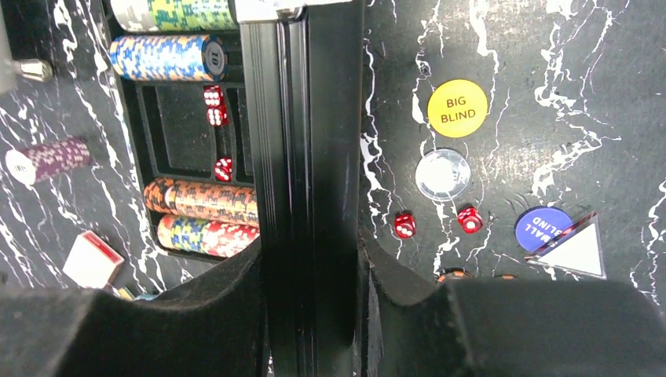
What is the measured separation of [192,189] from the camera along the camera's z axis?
1.171 ft

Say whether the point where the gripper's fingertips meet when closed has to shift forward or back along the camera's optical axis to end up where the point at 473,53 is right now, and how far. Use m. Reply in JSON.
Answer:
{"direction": "forward", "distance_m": 0.127}

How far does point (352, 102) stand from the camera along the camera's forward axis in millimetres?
97

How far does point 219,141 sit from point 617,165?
365 mm

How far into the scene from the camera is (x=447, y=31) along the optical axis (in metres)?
0.275

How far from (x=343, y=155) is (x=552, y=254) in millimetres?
294

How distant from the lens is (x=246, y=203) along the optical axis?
338 mm

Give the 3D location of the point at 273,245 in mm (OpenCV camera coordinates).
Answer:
(-19, 17, 107)

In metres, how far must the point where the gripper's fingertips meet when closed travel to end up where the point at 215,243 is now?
0.249

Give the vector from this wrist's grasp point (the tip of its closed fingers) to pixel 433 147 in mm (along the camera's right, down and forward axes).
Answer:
(100, -59, 163)

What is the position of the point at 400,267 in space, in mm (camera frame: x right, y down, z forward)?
(18, 21, 94)

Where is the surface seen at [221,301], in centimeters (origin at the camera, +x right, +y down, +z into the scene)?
(-2.3, 2.2, 6.9)

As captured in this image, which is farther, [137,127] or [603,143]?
[137,127]

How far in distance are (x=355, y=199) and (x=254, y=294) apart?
0.041m

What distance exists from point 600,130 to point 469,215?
0.122 meters

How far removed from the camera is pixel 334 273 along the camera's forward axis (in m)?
0.112

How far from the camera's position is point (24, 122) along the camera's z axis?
0.438 m

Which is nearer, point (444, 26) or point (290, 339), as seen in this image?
point (290, 339)

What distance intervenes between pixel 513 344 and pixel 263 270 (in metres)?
0.088

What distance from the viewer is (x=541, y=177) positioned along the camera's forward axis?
0.972ft

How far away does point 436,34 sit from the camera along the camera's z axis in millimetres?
278

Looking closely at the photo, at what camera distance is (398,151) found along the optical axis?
32.2 centimetres

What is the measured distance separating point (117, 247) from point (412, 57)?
18.25 inches

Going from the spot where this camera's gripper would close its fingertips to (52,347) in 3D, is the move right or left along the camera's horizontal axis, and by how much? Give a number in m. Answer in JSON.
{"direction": "left", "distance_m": 0.018}

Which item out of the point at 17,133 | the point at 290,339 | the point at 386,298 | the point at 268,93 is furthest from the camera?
the point at 17,133

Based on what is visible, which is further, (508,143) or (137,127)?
(137,127)

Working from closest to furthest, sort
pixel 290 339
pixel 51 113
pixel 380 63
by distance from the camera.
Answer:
pixel 290 339 → pixel 380 63 → pixel 51 113
